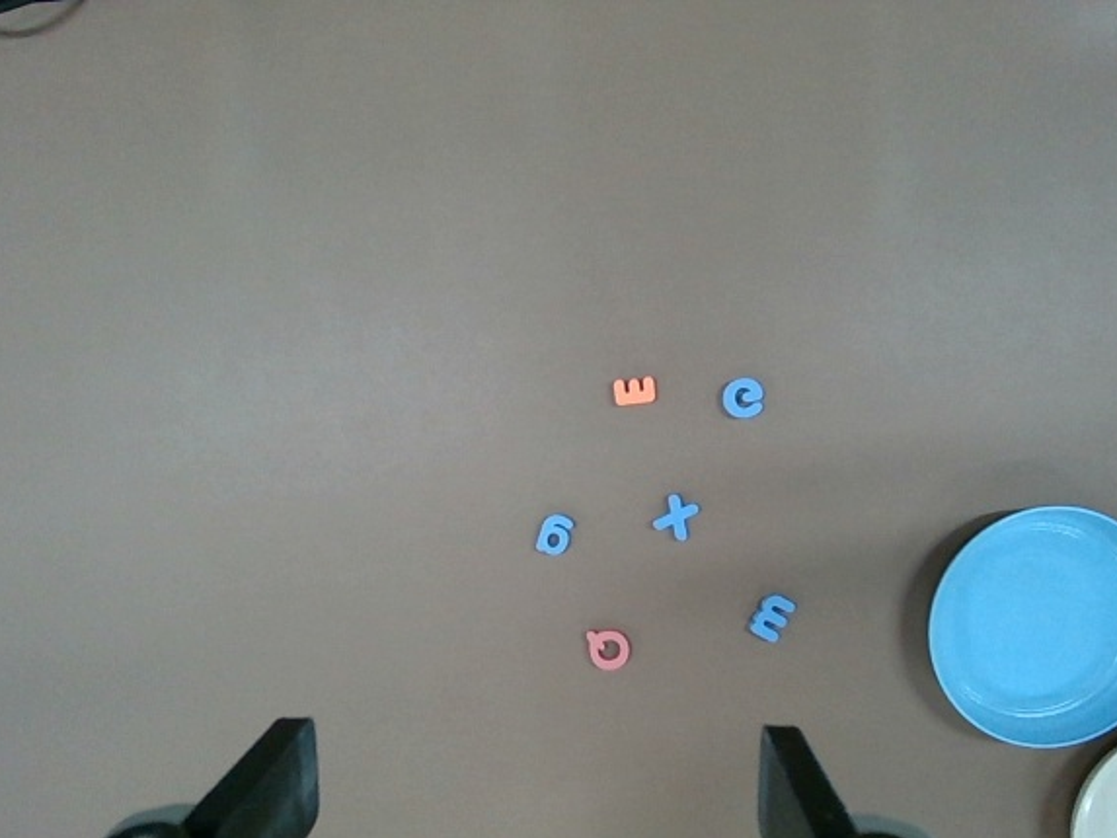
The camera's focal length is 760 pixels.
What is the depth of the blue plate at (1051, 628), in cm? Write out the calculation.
True size ≈ 19.6 cm
Edge pixels: (1051, 507), (1051, 745)
Apparent size = 745 - 507 = 238 px
Depth = focal length × true size / apparent size = 760 × 19.6 / 238 = 62.6 cm
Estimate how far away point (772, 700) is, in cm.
63.0
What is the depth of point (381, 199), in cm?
59.8
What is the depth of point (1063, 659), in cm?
62.5
